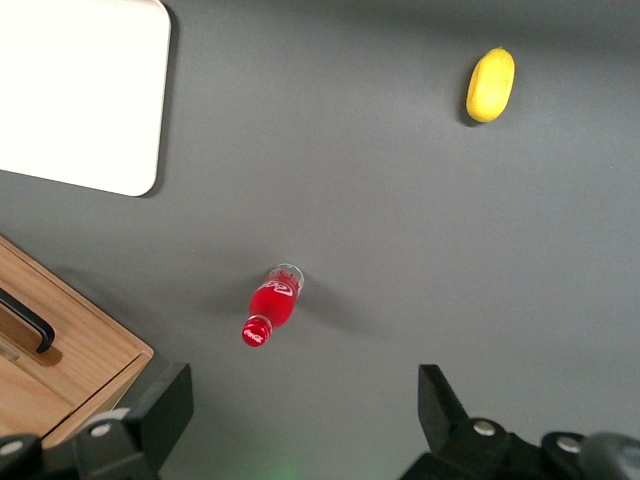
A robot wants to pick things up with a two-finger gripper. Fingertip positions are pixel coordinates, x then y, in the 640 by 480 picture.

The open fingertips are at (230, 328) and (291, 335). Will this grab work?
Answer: Yes

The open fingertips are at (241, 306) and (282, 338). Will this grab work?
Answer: Yes

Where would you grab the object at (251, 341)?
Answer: [[240, 313], [281, 333]]

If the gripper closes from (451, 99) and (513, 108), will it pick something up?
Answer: Yes

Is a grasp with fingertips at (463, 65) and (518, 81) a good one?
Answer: Yes

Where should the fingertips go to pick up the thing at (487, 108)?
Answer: [[459, 98], [514, 79]]

